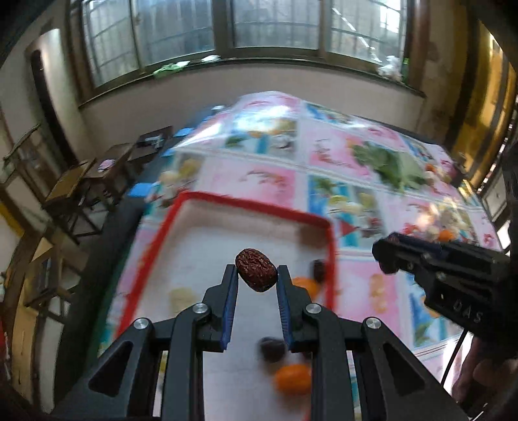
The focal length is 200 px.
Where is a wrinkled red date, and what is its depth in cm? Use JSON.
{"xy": [256, 269], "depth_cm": 10.9}
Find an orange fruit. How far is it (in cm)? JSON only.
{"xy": [290, 379], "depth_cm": 12.5}
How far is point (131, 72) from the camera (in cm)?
95.5
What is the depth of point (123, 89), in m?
0.960
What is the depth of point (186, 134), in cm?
39.1
